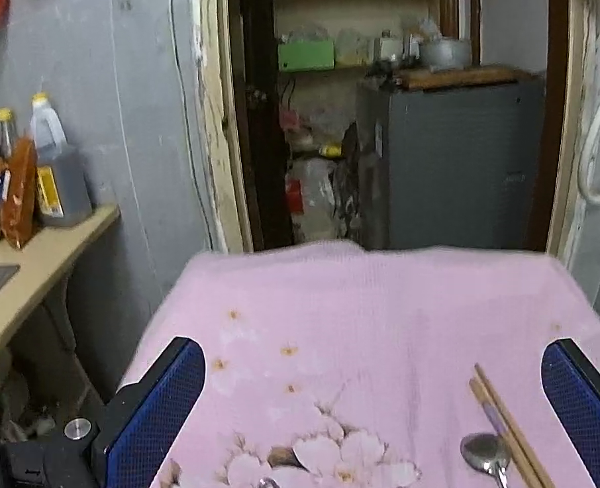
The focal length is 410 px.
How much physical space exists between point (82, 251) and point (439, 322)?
22.78 inches

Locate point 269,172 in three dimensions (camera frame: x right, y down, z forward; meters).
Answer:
(-0.121, -0.270, 1.543)

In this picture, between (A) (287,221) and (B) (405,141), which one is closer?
(B) (405,141)

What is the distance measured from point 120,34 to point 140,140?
0.667ft

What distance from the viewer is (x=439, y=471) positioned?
243 millimetres

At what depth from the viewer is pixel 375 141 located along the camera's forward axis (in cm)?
120.3

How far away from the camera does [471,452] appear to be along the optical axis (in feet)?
0.818

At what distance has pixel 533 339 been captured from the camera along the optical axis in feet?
1.113

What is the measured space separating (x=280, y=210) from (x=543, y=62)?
111.0 cm

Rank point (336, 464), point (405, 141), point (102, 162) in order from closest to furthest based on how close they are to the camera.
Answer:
point (336, 464) < point (102, 162) < point (405, 141)

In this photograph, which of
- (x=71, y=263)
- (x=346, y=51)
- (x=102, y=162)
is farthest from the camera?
(x=346, y=51)

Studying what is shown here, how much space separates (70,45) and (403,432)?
80.9cm

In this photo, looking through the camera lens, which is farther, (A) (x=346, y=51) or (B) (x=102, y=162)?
(A) (x=346, y=51)

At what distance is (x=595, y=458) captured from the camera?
62 mm

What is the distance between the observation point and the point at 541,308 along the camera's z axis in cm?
37.6

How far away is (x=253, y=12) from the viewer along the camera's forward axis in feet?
4.409

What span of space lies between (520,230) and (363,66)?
3.569 feet

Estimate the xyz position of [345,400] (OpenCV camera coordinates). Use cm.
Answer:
(3.3, 12.8, 31.5)

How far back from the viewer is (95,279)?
846 millimetres

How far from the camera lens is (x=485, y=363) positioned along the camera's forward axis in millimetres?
326

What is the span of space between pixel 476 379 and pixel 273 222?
1.353m

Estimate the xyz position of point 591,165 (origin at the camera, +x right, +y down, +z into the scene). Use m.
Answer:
(0.588, -0.160, 0.665)

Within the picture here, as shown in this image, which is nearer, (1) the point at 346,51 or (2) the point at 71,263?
(2) the point at 71,263
